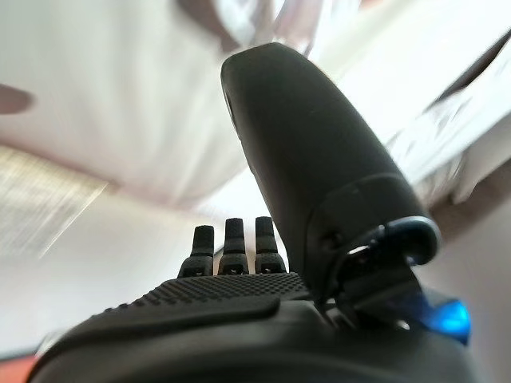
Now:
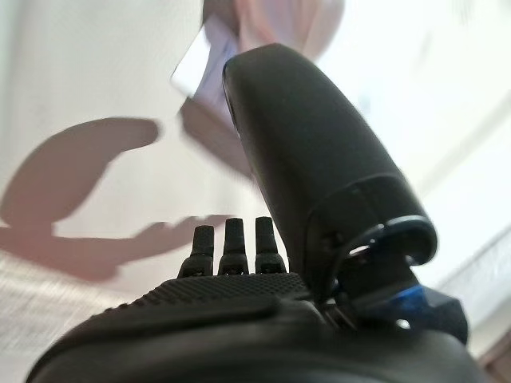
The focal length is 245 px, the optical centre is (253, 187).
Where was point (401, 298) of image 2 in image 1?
on the gripper
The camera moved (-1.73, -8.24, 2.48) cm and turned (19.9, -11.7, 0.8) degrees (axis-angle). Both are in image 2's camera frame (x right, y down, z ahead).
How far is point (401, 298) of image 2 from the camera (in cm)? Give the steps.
In image 1: it moves with the camera, so can't triangulate
Depth ≈ 4.9 cm
